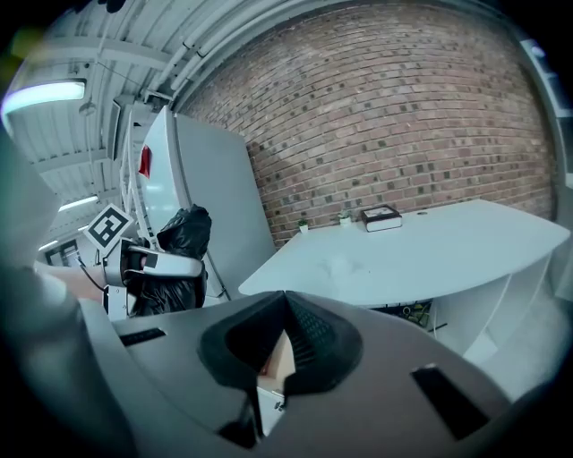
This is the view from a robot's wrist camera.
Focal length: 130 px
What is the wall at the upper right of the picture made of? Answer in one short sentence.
It is made of bricks.
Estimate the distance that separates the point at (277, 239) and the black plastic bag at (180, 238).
0.862m
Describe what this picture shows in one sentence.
A wide-angle view past a dark gripper shows a white table with a few small items on it, a brick wall behind it, and a black plastic bag near a tall pale panel on the left.
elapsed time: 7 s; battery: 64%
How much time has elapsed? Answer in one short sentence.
The elapsed time is 7 seconds.
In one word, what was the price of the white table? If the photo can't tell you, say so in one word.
Unknown
